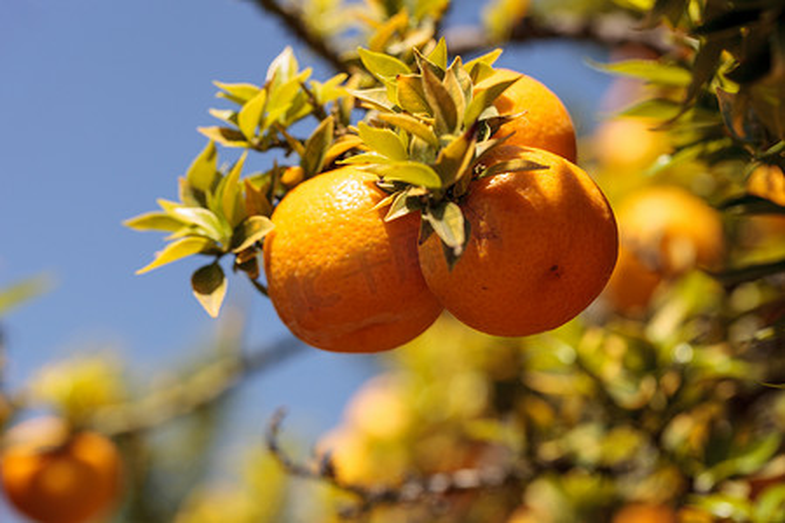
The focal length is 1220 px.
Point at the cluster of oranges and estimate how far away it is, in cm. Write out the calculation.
Pixel: (414, 278)
Edge pixels: (271, 292), (606, 201)
Apparent span = sqrt((606 - 271)^2 + (292 - 201)^2) = 347 px
Real span ≈ 9.9 cm
Distance = focal length * real span / apparent span = 1220 * 9.9 / 347 = 34.8 cm
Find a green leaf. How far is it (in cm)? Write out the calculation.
Pixel: (648, 72)
Edge pixels: (590, 63), (691, 77)
Apparent span = sqrt((691 - 590)^2 + (77 - 63)^2) = 102 px
Real span ≈ 3.5 cm
Distance = focal length * real span / apparent span = 1220 * 3.5 / 102 = 41.9 cm
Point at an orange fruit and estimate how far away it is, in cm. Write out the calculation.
Pixel: (527, 248)
Edge pixels: (457, 318), (593, 183)
Apparent span = sqrt((593 - 457)^2 + (318 - 183)^2) = 192 px
Real span ≈ 5.3 cm
Distance = focal length * real span / apparent span = 1220 * 5.3 / 192 = 33.7 cm
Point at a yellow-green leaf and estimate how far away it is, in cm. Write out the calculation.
Pixel: (178, 251)
Edge pixels: (136, 271), (210, 239)
Apparent span = sqrt((210 - 136)^2 + (271 - 239)^2) = 81 px
Real span ≈ 2.4 cm
Distance = focal length * real span / apparent span = 1220 * 2.4 / 81 = 36.1 cm
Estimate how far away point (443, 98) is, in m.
0.332
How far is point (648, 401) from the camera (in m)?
0.514
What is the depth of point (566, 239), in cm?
33.4
